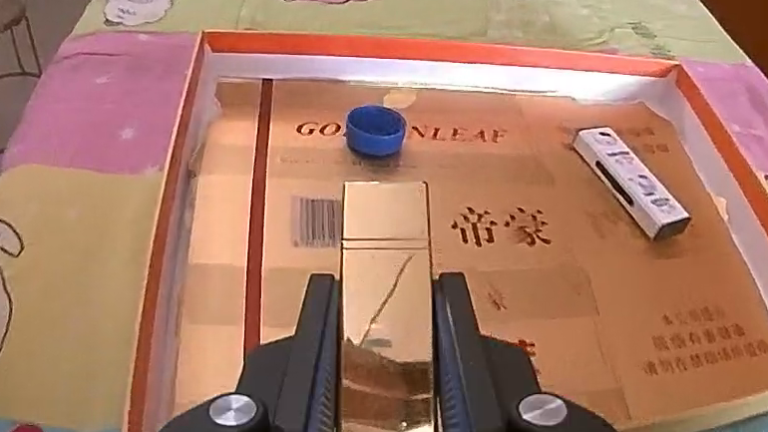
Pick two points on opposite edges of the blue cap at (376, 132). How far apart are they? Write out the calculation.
True size ≈ 3.0 cm
Opposite edges: (344, 128), (405, 136)
Size in the image = √((405 - 344)² + (136 - 128)²) = 62 px
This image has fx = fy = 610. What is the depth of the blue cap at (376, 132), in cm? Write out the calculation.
Distance = focal length × true size / size in the image = 610 × 3.0 / 62 = 29.5 cm
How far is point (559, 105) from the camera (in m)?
0.367
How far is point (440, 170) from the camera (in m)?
0.306
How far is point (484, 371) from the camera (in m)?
0.089
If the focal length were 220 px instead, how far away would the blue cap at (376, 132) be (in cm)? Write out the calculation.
Distance = focal length × true size / size in the image = 220 × 3.0 / 62 = 10.6 cm
